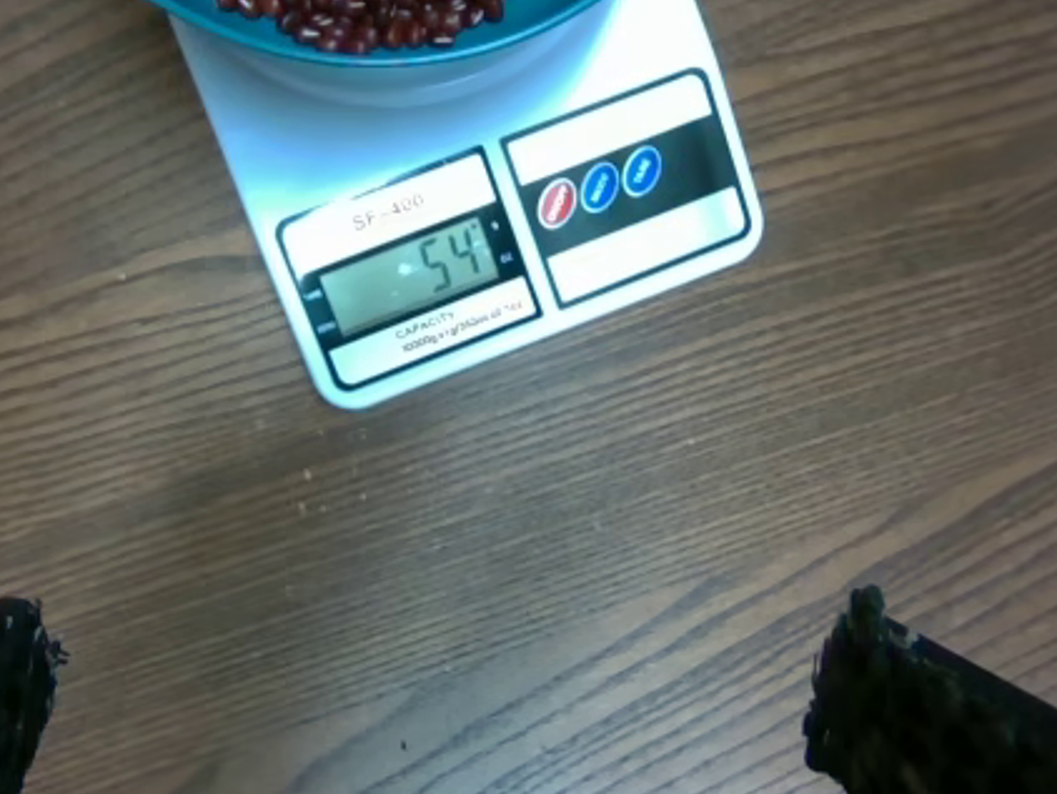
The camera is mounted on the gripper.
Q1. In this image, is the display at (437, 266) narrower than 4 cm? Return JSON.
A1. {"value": true}

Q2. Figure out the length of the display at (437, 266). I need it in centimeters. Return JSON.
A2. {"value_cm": 5.1}

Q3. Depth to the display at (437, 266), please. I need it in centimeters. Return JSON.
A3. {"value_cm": 25.0}

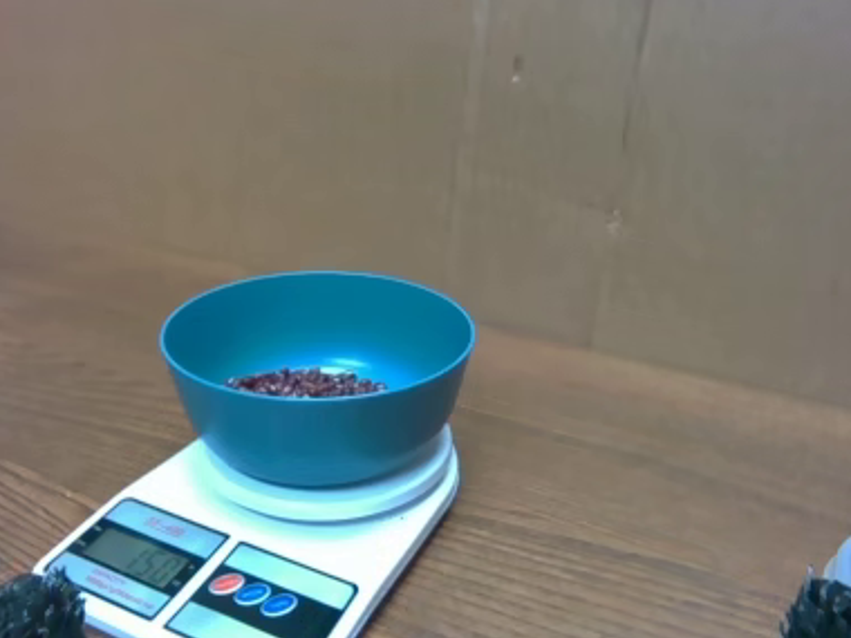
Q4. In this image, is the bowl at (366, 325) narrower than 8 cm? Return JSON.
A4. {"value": false}

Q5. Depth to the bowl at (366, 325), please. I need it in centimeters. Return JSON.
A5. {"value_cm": 47.2}

